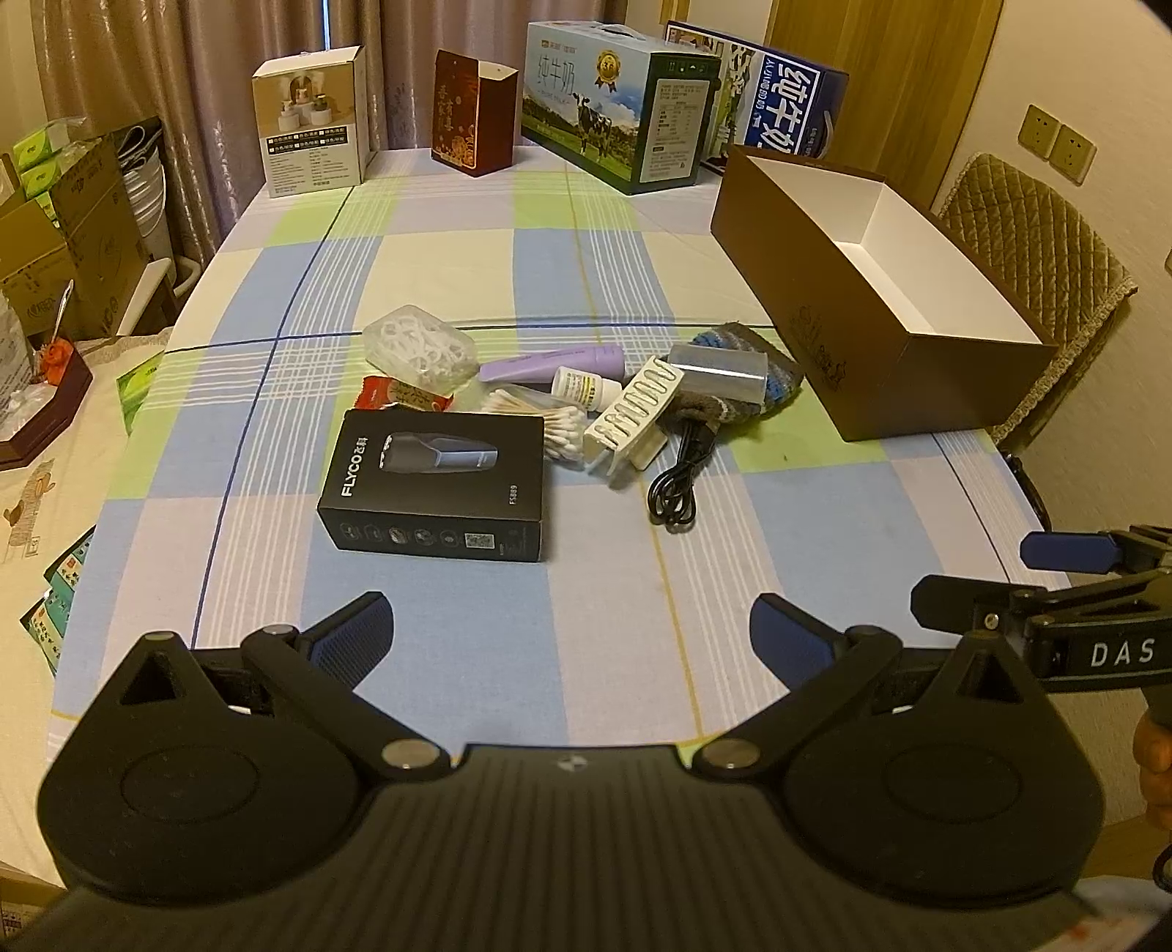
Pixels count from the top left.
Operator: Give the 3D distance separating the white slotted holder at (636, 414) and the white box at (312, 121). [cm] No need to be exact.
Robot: 56 cm
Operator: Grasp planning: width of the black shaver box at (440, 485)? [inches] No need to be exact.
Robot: I'd estimate 3 in.
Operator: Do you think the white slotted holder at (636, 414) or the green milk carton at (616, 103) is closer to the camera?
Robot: Closer: the white slotted holder
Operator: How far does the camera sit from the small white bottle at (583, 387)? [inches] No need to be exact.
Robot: Close to 15 in.
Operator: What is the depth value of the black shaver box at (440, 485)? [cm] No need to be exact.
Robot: The camera is 29 cm from the black shaver box at (440, 485).
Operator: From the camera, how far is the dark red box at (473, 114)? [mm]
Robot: The depth is 569 mm.
